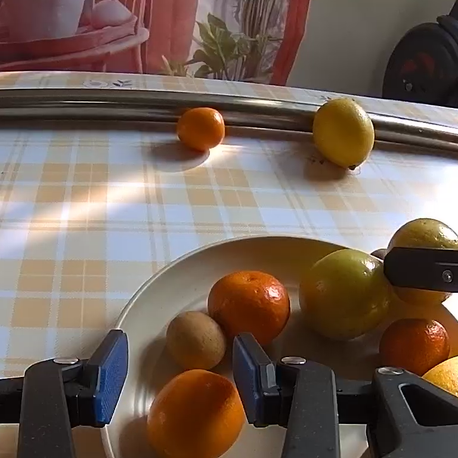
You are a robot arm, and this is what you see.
Q1. Which direction, left or right, in the image should the small tangerine @ (x=201, y=127) be carried to place it onto the lemon @ (x=343, y=131)?
A1. right

Q2. Tap the orange @ (x=194, y=415) on its left side, camera view. Does the orange @ (x=194, y=415) end up closer or farther, relative to the metal pole @ (x=6, y=112)?
A2. farther

Q3. To put the lemon @ (x=343, y=131) dead centre, is aiming the camera a bit more to the left the correct fix?
A3. no

Q4. If the robot grabbed the kiwi @ (x=194, y=339) when it meant to grab the metal pole @ (x=6, y=112), did it err to the left or right?
A4. right

